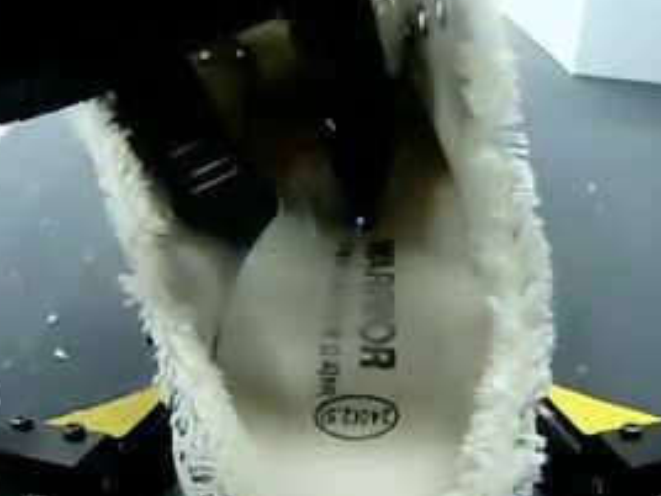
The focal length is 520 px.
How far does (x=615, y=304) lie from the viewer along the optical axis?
15.4cm

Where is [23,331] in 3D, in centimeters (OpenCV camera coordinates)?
(-10.2, 2.9, 15.1)

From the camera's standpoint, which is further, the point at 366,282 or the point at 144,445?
the point at 366,282

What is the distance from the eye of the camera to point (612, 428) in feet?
0.256

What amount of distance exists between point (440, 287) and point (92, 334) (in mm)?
106

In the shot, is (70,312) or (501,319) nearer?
(501,319)

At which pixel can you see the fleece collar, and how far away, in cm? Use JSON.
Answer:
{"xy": [509, 265], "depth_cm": 9.1}

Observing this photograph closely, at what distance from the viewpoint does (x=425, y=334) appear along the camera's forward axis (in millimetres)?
115

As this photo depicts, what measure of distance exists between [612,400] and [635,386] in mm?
10

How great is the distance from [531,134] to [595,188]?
0.056 metres

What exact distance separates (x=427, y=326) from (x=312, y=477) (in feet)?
0.145

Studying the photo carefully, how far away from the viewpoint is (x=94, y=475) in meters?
0.073

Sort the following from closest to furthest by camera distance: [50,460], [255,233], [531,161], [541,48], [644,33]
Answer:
[50,460], [255,233], [531,161], [644,33], [541,48]

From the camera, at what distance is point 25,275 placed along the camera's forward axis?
0.566 feet

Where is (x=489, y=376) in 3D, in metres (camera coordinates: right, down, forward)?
(0.027, 0.022, 0.085)

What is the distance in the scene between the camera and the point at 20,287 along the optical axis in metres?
0.167

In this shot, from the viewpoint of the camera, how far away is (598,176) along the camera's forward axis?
0.219 m

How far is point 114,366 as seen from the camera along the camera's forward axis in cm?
14.1
